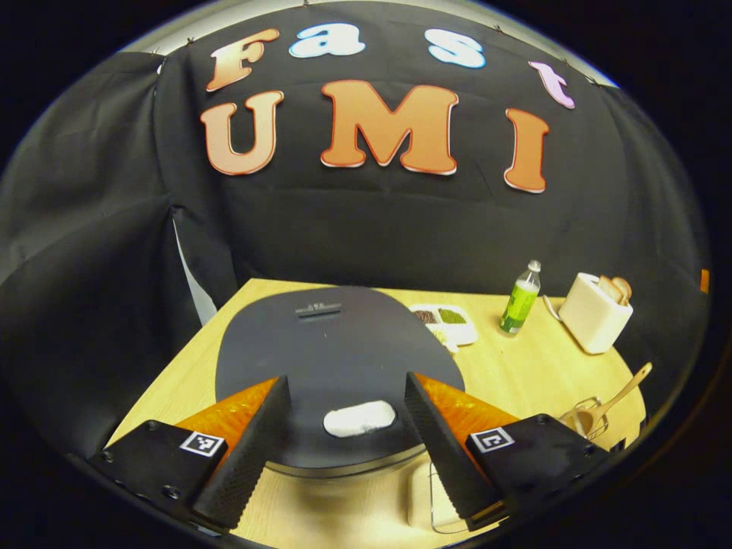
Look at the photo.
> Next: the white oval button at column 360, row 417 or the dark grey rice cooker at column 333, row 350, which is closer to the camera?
The white oval button
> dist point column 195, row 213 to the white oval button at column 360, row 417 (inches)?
39.2 inches
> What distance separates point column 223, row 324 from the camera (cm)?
54.1 centimeters
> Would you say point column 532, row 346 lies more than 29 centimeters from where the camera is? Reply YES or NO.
YES
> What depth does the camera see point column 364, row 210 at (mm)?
672 millimeters
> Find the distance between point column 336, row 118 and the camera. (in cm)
52.8 centimeters
